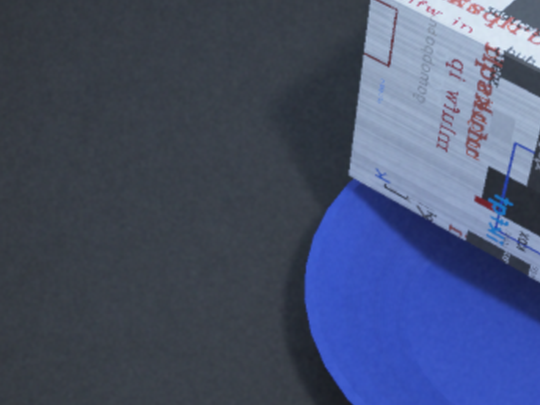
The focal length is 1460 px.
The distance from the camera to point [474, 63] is 40 centimeters.
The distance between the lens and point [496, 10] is 41 centimeters.
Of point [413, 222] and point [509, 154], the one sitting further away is point [413, 222].
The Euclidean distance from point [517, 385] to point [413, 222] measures 7 centimeters.
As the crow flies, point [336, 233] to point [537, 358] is 7 centimeters.
